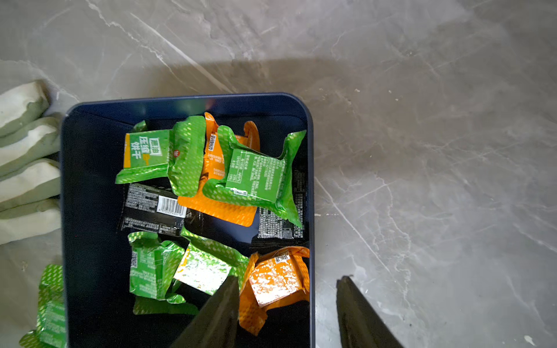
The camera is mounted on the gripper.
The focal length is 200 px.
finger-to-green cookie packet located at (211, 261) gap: 10.2 centimetres
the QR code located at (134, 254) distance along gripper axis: 6.8 centimetres
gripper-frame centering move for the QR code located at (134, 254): left by 13.8 centimetres, down by 5.6 centimetres
